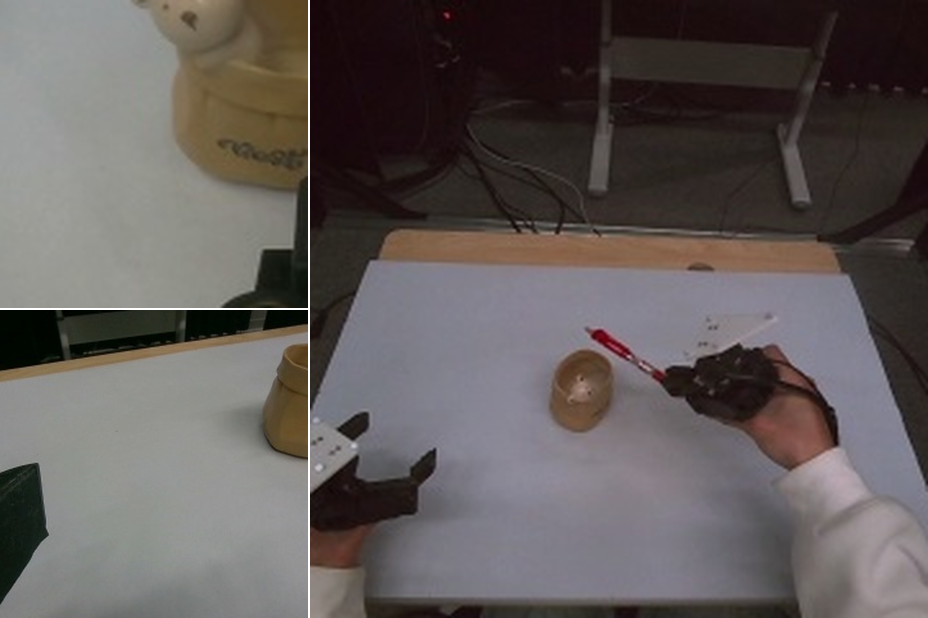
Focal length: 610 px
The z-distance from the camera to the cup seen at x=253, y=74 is 19.0 centimeters.
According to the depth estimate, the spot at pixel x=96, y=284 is 24.4 centimeters from the camera.
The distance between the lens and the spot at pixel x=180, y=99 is 23.7 centimeters.
